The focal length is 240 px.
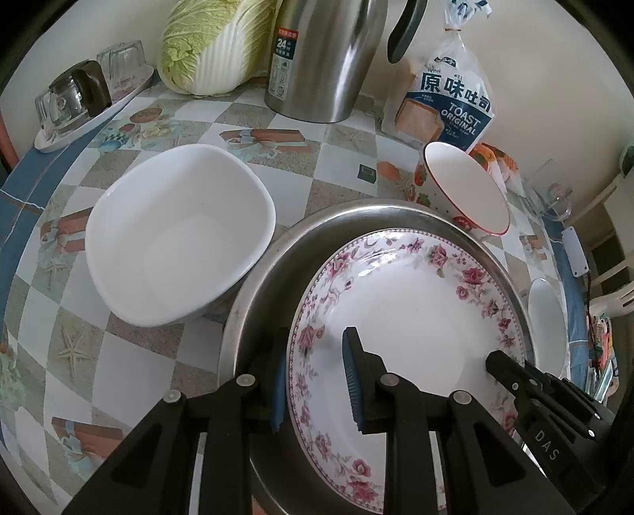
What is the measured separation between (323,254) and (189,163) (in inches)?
4.31

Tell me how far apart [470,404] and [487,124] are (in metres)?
0.32

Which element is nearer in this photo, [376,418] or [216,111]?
[376,418]

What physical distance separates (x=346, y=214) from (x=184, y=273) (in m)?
0.12

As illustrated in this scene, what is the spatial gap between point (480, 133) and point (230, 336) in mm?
349

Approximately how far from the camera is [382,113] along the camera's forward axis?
321mm

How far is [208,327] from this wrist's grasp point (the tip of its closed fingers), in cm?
7.6

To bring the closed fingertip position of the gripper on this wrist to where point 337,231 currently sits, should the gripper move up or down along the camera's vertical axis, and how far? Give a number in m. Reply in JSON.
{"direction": "up", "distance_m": 0.059}

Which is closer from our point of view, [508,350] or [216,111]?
[508,350]

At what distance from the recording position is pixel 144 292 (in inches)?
5.48

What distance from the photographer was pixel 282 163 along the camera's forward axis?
0.727 feet

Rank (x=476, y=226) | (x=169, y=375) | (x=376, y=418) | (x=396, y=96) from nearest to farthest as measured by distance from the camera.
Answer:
(x=376, y=418) → (x=169, y=375) → (x=476, y=226) → (x=396, y=96)

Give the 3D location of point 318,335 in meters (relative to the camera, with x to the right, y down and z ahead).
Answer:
(0.001, 0.033, 0.126)

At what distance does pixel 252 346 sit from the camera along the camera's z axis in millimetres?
102

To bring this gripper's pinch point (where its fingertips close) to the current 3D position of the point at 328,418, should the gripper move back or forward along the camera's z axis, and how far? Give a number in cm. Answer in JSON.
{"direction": "back", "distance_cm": 2.1}

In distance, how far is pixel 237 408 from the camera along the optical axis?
6.4 centimetres

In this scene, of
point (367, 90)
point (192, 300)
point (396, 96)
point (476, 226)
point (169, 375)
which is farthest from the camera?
point (367, 90)

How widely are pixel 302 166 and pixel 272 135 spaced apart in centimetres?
6.2

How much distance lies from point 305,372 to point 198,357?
79 millimetres

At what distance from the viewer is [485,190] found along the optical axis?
211 millimetres

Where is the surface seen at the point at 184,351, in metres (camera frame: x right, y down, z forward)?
(-0.088, 0.053, 0.141)

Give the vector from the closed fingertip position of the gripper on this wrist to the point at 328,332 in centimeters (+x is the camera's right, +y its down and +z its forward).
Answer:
(0.7, -0.2, 0.0)

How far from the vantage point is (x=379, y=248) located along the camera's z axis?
0.15 metres

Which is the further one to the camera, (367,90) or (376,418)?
(367,90)

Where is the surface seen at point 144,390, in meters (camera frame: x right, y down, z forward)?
(-0.117, 0.081, 0.121)

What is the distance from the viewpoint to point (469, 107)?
0.20 meters

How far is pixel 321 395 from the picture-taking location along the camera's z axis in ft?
0.37
